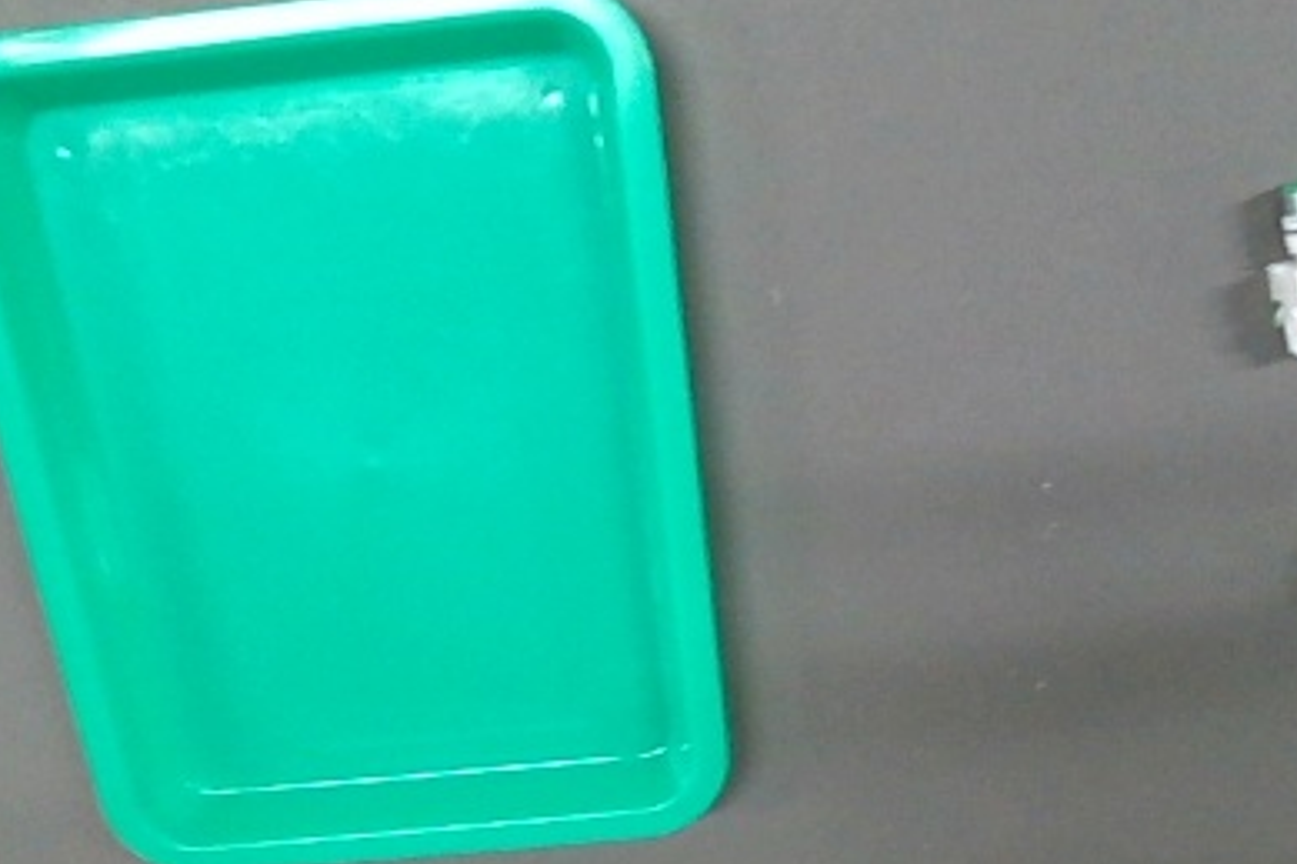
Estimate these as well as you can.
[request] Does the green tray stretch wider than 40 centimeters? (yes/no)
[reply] no
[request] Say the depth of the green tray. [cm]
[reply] Estimated at 49.3 centimeters.
